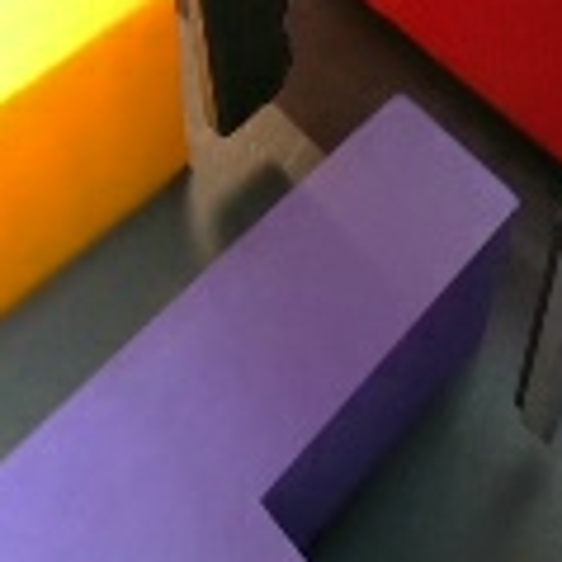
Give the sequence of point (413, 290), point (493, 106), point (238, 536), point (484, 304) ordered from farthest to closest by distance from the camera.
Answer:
1. point (493, 106)
2. point (484, 304)
3. point (413, 290)
4. point (238, 536)

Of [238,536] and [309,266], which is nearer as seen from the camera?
[238,536]

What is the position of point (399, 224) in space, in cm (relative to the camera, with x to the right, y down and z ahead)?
(2.1, -0.7, 13.1)

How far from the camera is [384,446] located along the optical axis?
5.50 inches

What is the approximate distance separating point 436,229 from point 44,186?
78 millimetres

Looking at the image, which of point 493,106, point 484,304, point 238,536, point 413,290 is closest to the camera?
point 238,536

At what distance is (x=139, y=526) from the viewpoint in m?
0.105

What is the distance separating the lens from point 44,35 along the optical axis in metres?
0.145

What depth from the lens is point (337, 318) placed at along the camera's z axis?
122 mm

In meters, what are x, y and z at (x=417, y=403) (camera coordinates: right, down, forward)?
(0.027, 0.018, 0.144)

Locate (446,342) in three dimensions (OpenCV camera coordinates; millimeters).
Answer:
(32, 9, 139)

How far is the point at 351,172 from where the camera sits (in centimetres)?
13.7

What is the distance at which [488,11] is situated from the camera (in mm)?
172

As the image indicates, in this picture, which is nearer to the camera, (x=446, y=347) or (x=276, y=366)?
(x=276, y=366)

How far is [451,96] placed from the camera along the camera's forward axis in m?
0.190

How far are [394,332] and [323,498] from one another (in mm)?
26

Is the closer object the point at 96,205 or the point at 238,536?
the point at 238,536

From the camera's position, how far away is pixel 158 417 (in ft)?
0.373

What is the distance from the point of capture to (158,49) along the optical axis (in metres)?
0.157

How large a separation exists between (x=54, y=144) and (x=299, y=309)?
5.9cm

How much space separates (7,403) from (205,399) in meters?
0.056

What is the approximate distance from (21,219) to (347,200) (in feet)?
0.217
